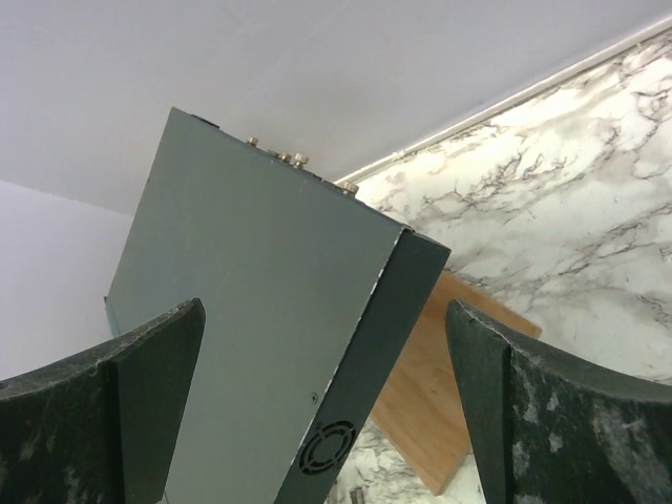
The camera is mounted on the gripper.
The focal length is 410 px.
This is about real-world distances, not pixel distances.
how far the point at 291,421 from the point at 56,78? 0.63 metres.
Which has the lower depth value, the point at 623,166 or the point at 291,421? The point at 291,421.
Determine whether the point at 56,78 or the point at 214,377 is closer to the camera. The point at 214,377.
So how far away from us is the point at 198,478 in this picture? 0.28 metres.
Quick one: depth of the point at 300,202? 0.25 metres.
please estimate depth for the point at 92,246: 0.92 metres.
